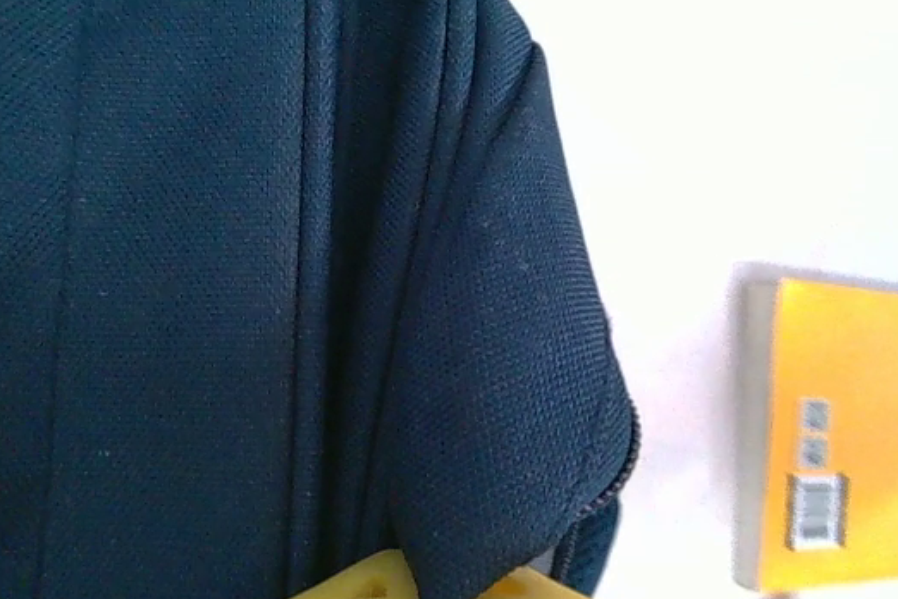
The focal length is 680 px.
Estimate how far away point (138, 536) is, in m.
0.11
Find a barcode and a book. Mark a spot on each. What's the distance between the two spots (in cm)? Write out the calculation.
Barcode: at (816, 515), depth ≈ 31.0 cm
Book: at (855, 374), depth ≈ 31.8 cm
Offset across the image ≈ 6.9 cm
Depth offset = 31.8 − 31.0 = 0.8 cm
Distance = √(offset across the image² + depth offset²) = √(6.9² + 0.8²) = 6.9 cm
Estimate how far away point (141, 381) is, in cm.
11.0
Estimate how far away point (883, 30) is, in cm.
35.7
